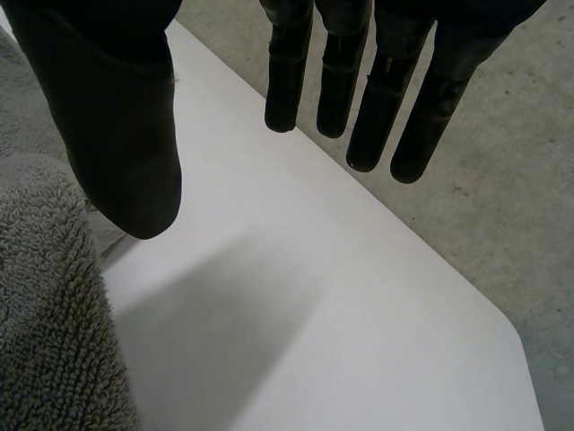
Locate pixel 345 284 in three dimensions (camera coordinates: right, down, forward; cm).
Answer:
(6.6, 7.7, 37.9)

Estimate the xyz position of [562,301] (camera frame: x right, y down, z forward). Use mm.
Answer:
(457, 145, 573)

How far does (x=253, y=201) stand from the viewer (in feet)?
1.299

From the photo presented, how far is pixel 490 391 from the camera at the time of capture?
0.402 metres

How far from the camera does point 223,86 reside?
0.618 m

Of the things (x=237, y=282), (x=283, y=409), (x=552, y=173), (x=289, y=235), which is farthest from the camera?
(x=552, y=173)

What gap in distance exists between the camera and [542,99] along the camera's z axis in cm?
51.8

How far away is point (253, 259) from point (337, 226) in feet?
0.606

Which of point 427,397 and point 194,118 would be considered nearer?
point 427,397

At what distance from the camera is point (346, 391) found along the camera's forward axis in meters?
0.273

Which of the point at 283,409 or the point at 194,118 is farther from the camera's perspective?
the point at 194,118

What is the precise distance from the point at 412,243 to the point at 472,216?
0.115 m

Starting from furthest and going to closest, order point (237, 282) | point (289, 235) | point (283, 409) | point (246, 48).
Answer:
point (246, 48)
point (289, 235)
point (237, 282)
point (283, 409)

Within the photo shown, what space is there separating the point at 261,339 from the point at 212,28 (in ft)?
2.216

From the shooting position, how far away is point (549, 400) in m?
0.621

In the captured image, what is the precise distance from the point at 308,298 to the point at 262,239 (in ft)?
0.240

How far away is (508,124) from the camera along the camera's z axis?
1.787 ft

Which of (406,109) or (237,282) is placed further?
(406,109)

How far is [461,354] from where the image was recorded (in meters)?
0.424

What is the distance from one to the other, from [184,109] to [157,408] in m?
0.369

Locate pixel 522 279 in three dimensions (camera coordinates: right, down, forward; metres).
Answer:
(0.403, 0.113, 0.591)

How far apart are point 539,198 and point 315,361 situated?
1.601 ft

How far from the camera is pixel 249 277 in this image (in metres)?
0.299
